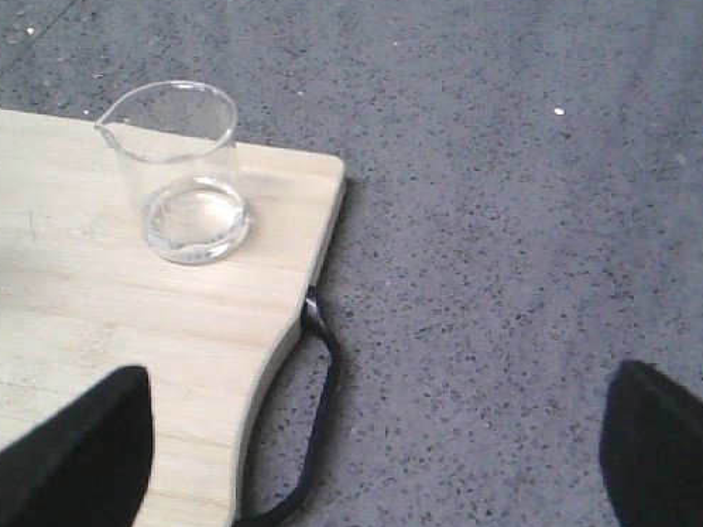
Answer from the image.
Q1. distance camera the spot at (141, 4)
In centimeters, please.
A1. 47.1

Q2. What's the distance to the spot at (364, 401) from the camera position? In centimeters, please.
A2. 27.0

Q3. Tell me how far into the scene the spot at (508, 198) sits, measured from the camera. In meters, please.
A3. 0.346

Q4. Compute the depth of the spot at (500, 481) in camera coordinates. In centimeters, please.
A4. 24.9

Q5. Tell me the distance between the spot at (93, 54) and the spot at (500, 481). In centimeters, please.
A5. 34.5

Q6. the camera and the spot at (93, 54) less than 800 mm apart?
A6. yes

